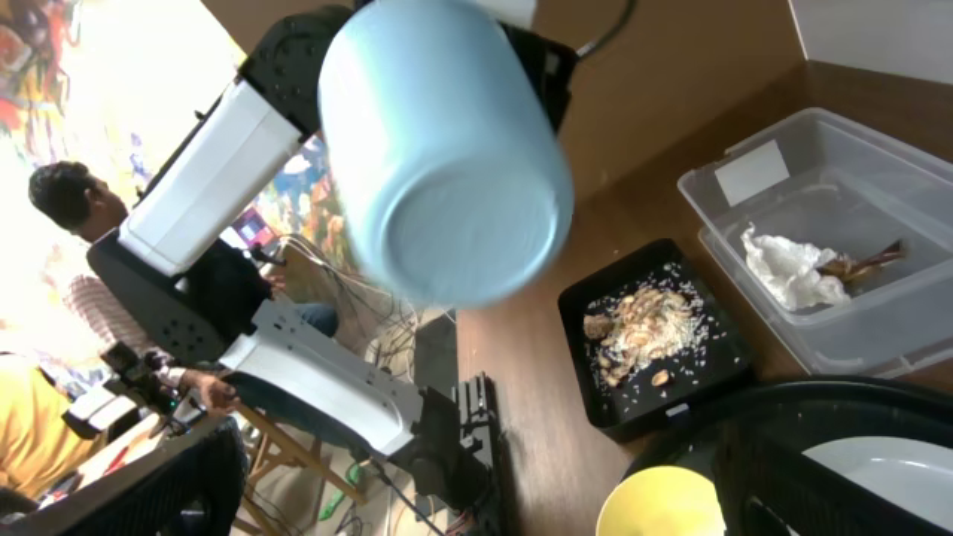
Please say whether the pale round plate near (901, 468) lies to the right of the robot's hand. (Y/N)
Y
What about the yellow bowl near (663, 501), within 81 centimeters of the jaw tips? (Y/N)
Y
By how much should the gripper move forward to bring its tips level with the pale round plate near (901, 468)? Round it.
Still 20 centimeters.
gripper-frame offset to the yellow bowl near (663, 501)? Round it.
Move 17 centimeters right, 30 centimeters down and 24 centimeters forward.
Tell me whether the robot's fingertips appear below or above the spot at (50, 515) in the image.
In the image, the robot's fingertips are above the spot at (50, 515).
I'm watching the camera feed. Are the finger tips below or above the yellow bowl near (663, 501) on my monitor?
In the image, the finger tips are above the yellow bowl near (663, 501).
